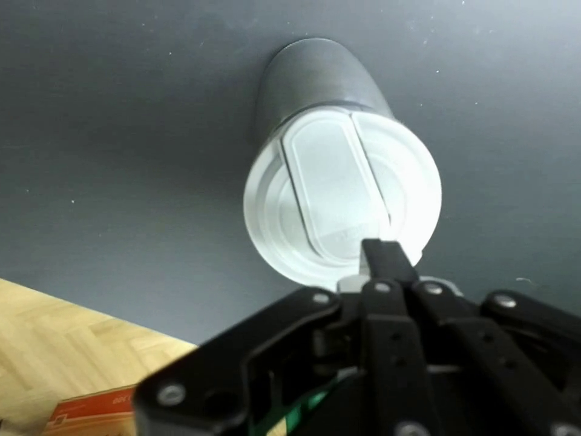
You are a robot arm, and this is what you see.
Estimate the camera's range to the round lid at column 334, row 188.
Approximately 18.7cm.

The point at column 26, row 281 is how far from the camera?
Approximately 49.9cm.

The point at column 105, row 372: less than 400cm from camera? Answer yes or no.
Yes.

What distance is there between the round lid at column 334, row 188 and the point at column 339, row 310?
Approximately 7.5cm.

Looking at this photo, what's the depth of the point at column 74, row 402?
Approximately 163.2cm.

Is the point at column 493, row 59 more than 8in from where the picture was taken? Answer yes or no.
Yes.

